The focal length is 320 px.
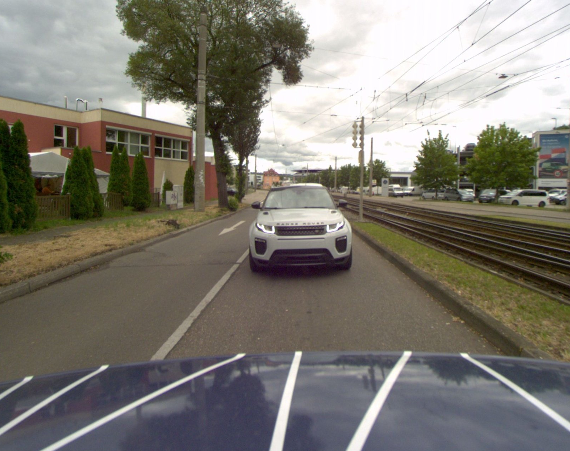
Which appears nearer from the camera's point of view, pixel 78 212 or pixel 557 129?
pixel 78 212

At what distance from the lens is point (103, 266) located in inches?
292

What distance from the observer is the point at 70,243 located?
9.02m

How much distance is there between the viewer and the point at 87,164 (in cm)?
1420

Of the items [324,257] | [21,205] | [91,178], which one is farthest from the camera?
[91,178]

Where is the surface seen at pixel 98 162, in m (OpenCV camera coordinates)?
(-13.17, -4.54, 23.25)

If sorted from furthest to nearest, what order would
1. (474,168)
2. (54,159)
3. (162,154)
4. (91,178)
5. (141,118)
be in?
(474,168) > (162,154) > (141,118) > (54,159) > (91,178)

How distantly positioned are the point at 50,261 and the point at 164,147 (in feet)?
75.0

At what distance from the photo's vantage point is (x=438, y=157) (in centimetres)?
4288

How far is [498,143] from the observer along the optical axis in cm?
3079

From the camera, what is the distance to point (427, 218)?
17321 millimetres

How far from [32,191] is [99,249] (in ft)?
15.9

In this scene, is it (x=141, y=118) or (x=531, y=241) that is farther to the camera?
(x=141, y=118)

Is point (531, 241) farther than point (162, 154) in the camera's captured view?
No

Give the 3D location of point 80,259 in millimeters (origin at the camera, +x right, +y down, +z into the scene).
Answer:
(-4396, 693, 7301)

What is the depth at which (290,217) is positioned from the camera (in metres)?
6.21

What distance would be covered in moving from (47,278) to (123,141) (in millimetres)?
21822

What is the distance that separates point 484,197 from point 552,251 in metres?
33.8

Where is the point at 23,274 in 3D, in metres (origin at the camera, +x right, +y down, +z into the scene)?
(-4.60, 0.83, 6.06)

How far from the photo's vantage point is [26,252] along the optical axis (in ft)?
25.3

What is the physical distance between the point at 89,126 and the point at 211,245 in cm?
1973

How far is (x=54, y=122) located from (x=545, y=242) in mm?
28671

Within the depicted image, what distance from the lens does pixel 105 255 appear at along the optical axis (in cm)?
789
